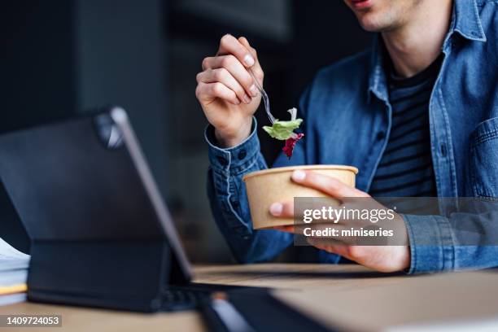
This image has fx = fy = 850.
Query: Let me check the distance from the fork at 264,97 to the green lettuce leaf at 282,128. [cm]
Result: 12.8 cm
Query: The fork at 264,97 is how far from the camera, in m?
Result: 1.274 m
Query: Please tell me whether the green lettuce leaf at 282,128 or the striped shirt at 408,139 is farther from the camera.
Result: the striped shirt
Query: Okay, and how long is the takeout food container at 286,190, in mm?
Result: 134 mm
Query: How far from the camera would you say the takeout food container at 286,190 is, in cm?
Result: 101.2 cm
